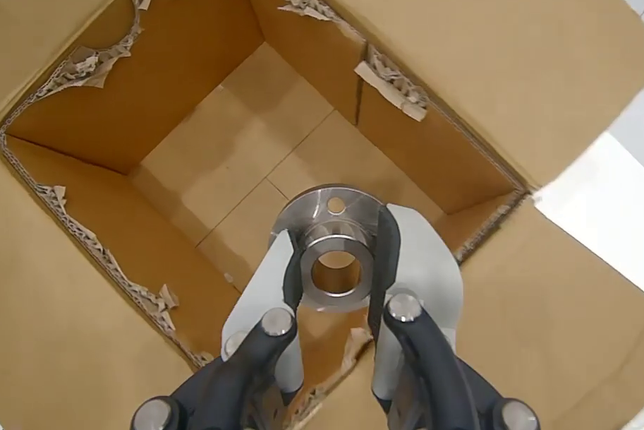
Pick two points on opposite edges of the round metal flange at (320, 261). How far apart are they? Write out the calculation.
Real size ~ 5.1 cm
Edges: (314, 309), (331, 184)
Apparent size = sqrt((331 - 314)**2 + (309 - 184)**2) = 126 px
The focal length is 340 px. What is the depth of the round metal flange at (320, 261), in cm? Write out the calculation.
Distance = focal length * real size / apparent size = 340 * 5.1 / 126 = 13.8 cm
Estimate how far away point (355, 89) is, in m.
0.304
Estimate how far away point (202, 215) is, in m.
0.377
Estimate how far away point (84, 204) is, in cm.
25.4
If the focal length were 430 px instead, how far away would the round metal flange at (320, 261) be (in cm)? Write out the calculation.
Distance = focal length * real size / apparent size = 430 * 5.1 / 126 = 17.4 cm
